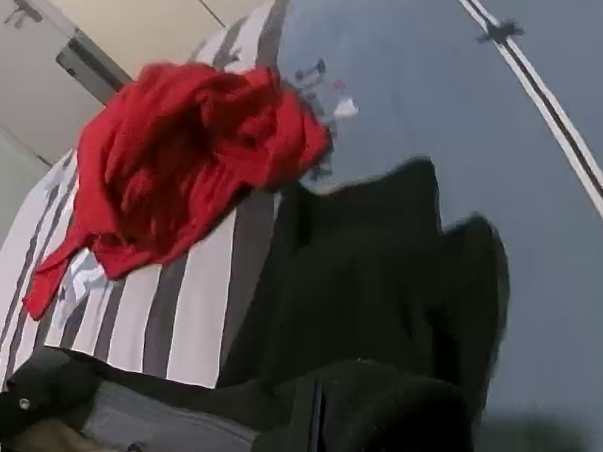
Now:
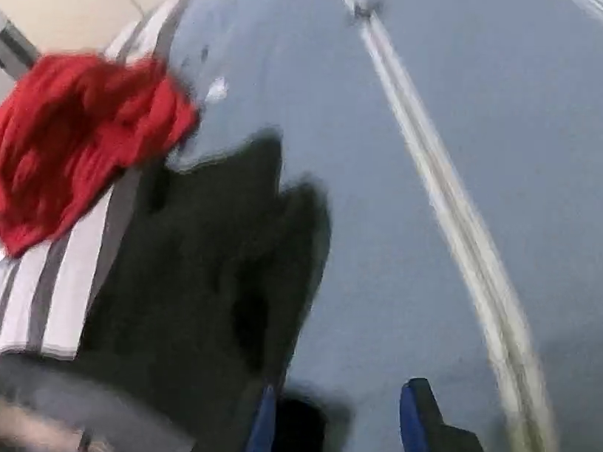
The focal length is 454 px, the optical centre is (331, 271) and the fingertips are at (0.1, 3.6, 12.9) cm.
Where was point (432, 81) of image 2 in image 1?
[588, 114]
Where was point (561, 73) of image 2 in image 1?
out of view
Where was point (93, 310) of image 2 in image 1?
[236, 346]
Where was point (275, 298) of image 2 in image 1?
[465, 356]
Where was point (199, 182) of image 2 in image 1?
[352, 213]
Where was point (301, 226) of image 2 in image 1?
[486, 274]
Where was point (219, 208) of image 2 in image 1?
[383, 245]
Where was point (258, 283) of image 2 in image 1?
[450, 335]
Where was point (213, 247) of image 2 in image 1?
[390, 289]
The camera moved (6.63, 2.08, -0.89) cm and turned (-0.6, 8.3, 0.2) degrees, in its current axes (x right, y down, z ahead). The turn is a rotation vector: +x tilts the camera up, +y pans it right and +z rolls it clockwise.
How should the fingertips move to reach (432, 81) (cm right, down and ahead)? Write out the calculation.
Same point in image 1: (588, 114)
Lens distortion: too large to triangulate
Depth by eye ≈ 28.7 cm
Right of the camera ≈ 6.9 cm
Down from the camera ≈ -13.0 cm
From the fingertips = (right, down, depth) − fingertips = (6.9, -13.0, 28.7) − (0.1, 3.6, 12.9) = (6.8, -16.6, 15.8) cm
Would the fingertips close on that exact spot? no
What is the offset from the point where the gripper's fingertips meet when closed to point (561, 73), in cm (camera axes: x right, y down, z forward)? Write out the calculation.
Same point in image 1: out of view, so can't triangulate
Depth by eye ≈ 24.3 cm
Right of the camera ≈ 14.6 cm
Down from the camera ≈ -12.6 cm
From the fingertips = (right, down, depth) − fingertips = (14.6, -12.6, 24.3) − (0.1, 3.6, 12.9) = (14.5, -16.2, 11.4) cm
Would the fingertips close on that exact spot? no
